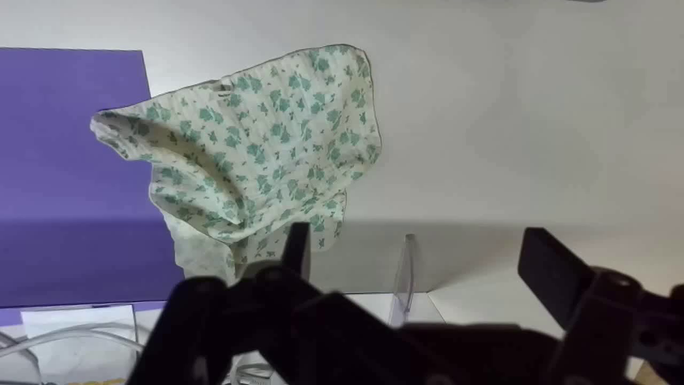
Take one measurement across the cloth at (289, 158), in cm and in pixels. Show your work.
Actual span: about 27.8 cm
Endpoints: (152, 201), (379, 131)
Apparent span = sqrt((379 - 152)^2 + (201 - 131)^2) = 238 px
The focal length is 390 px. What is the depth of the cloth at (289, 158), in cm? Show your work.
Depth = focal length * actual span / apparent span = 390 * 27.8 / 238 = 45.6 cm
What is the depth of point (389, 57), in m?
0.45
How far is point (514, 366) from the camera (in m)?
0.08
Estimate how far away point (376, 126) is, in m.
0.48
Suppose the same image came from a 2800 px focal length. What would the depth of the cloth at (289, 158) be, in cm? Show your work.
Depth = focal length * actual span / apparent span = 2800 * 27.8 / 238 = 327.1 cm
